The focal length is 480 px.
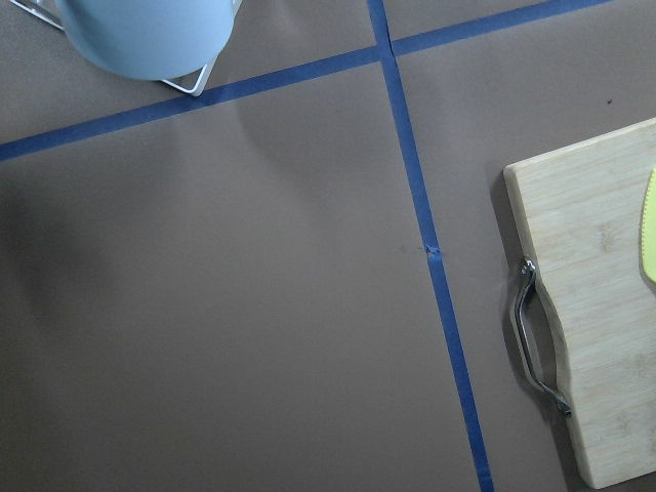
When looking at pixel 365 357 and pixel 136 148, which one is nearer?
pixel 136 148

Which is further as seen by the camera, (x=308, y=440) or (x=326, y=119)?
(x=308, y=440)

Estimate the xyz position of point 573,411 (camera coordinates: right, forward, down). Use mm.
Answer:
(164, 318, 109)

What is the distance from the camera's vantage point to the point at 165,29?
0.603ft

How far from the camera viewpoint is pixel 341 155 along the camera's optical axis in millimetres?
303

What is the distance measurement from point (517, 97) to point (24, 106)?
0.307m

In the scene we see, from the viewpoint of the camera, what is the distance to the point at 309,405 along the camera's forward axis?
0.319 metres

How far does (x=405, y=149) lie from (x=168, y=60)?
0.159m

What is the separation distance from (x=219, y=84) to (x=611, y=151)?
24.6cm

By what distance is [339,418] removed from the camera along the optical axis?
32.2 centimetres

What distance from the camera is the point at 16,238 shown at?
0.297 m

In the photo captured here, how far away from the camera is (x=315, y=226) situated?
30.7 centimetres

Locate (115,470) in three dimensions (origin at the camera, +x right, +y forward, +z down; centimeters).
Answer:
(-14.2, 31.6, 14.8)

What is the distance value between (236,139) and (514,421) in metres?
0.266

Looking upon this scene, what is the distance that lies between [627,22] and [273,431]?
0.352 m

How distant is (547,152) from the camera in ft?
1.012

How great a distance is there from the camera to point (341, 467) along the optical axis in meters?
0.326

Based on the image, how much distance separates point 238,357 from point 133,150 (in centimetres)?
14.7

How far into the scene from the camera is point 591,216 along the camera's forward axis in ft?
0.984

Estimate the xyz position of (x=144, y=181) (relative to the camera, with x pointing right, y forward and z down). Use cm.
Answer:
(-11.5, 29.8, -4.2)
